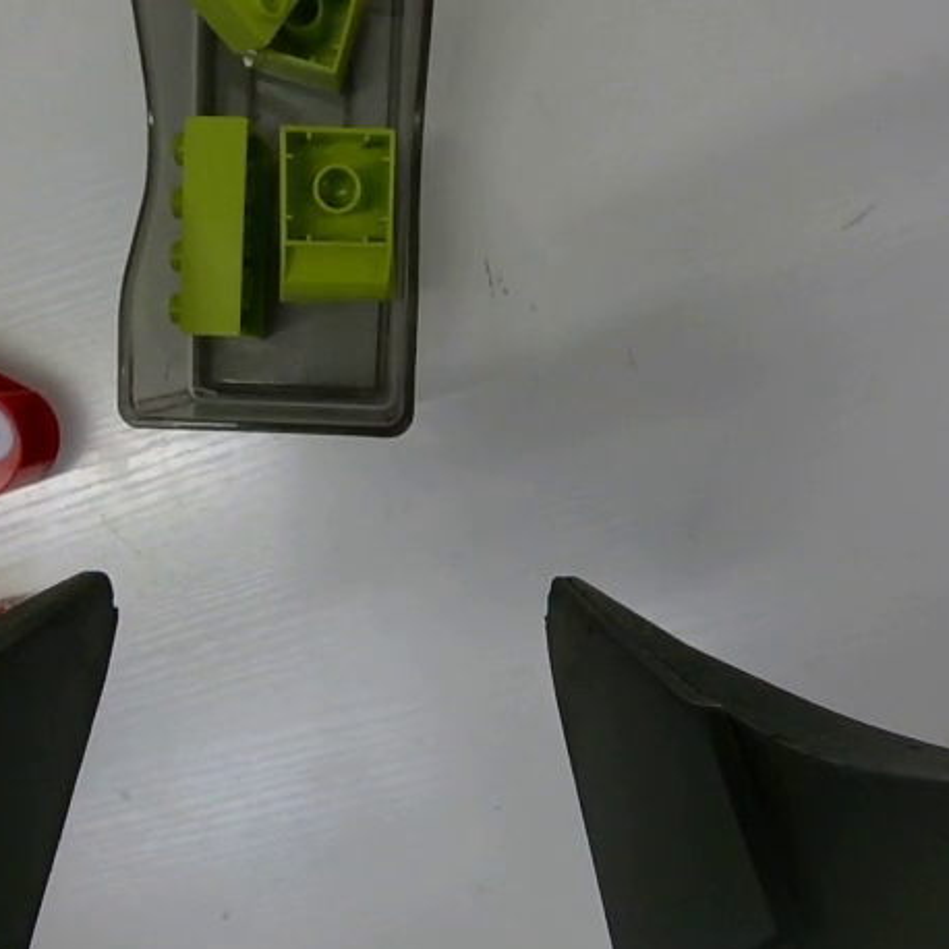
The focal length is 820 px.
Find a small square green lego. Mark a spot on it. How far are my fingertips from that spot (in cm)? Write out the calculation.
Where the fingertips would meet: pixel (326, 595), depth ~ 14.9 cm
Small square green lego: pixel (336, 170), depth ~ 22.9 cm
Ahead = object depth - fingertip depth = 22.9 - 14.9 = 8.0 cm
Right of the fingertips ~ 0.0 cm
Down from the fingertips ~ -11.0 cm
Straight-line distance = sqrt(ahead**2 + right**2 + down**2) = sqrt(8.0**2 + 0.0**2 + (-11.0)**2) = 13.6 cm
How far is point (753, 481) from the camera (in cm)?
28.2
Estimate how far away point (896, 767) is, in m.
0.06
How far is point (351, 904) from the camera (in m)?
0.31
